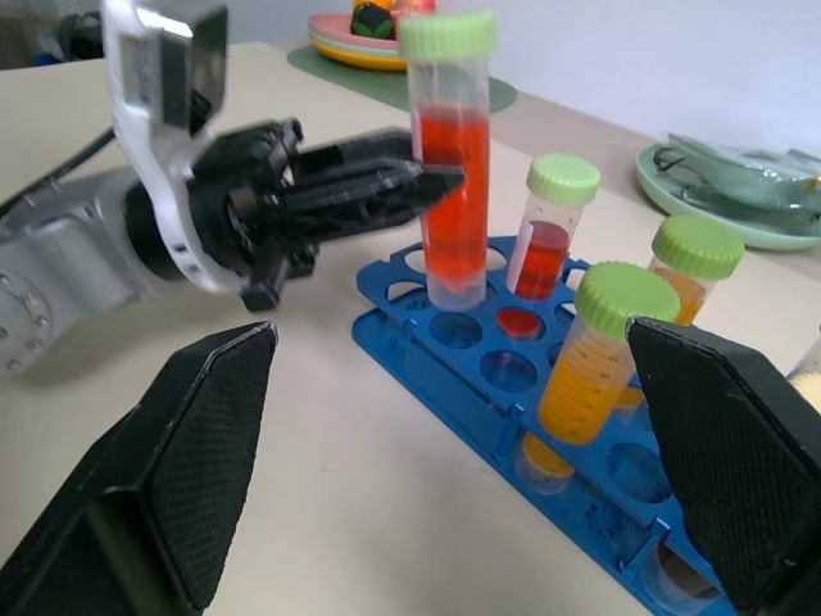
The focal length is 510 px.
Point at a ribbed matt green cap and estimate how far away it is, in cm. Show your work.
Position in the image: (434, 37)
Opposite edges: (398, 40), (496, 34)
Span in the image = √((496 - 398)² + (40 - 34)²) = 98 px
True span ≈ 3.4 cm
Depth = focal length × true span / span in the image = 510 × 3.4 / 98 = 17.7 cm
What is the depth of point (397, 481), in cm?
23.9
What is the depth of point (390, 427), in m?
0.262
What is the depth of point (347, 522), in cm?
22.1
